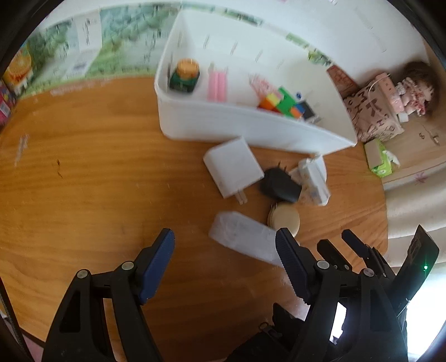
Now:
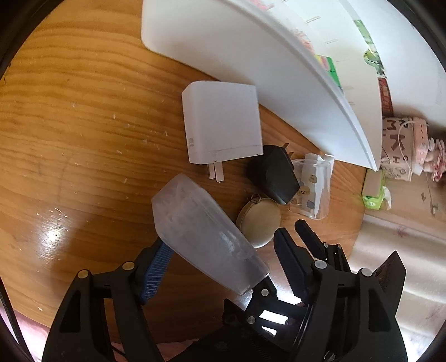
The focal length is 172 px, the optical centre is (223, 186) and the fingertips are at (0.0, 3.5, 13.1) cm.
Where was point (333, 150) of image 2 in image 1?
[318, 148]
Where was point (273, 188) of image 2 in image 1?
[282, 195]
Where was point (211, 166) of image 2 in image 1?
[238, 195]
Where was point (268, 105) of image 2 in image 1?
[256, 144]
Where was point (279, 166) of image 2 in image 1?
[279, 179]
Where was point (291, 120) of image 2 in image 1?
[275, 146]
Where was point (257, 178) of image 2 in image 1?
[269, 193]
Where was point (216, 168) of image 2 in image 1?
[241, 195]
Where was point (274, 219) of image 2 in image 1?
[292, 214]
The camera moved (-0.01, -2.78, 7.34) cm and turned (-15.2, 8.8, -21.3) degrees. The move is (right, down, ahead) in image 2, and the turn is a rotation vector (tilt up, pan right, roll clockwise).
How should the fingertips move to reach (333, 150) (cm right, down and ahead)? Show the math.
Match in image 1: (318, 148)
Lens distortion: too large to triangulate
Depth by eye: about 18.5 cm
Right of the camera: about 14.3 cm
Down from the camera: about -4.7 cm
From the fingertips = (right, down, depth) - fingertips = (14.3, -4.7, 18.5) - (0.0, 3.5, 13.1) = (14.3, -8.2, 5.4) cm
Would the fingertips close on that exact spot? no
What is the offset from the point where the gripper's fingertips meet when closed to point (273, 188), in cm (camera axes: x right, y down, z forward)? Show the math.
Match in image 1: (282, 195)
Lens distortion: small
Corrected for the turn = (282, 195) rotated by (15.2, -8.8, 21.3) degrees = (256, 166)
Disparity in y = 166 - 188 = -22 px
Pixels from centre = 166 - 186 = -20 px
Depth = (focal length * move down - pixels from centre * move ahead) / disparity = (172 * (-2.78) - (-20) * 7.34) / (-22) = (-478.16 - (-146.8)) / (-22) = -331.36 / (-22) = 15.1 cm
Right of the camera: about 4.6 cm
Down from the camera: about 0.2 cm
From the fingertips = (right, down, depth) - fingertips = (4.6, 0.2, 15.1) - (0.0, 3.5, 13.1) = (4.6, -3.3, 2.0) cm
Would the fingertips close on that exact spot? no
